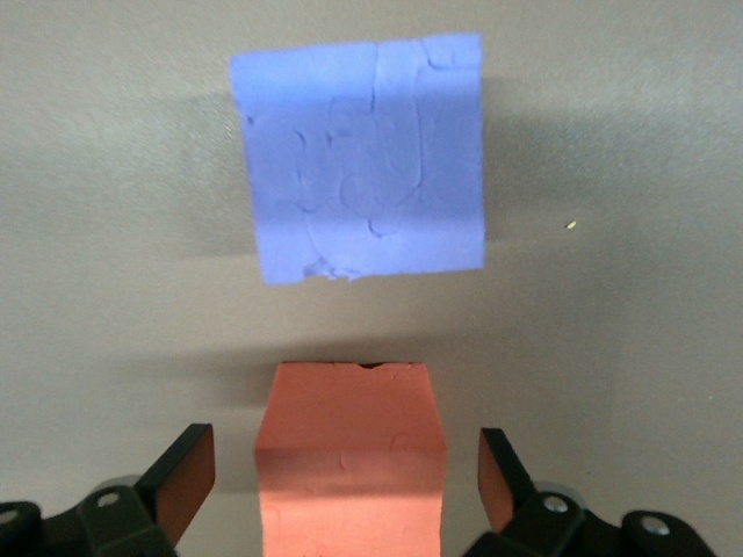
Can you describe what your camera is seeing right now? A wrinkled blue square item lies on a plain greyish surface, with an orange block closer to me between two dark gripper fingers that have reddish-brown inner pads.
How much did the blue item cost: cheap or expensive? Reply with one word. Unknown
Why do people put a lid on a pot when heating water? A lid traps heat and steam, so the water boils sooner and uses less energy.
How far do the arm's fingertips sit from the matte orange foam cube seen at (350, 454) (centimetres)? 2.5 cm
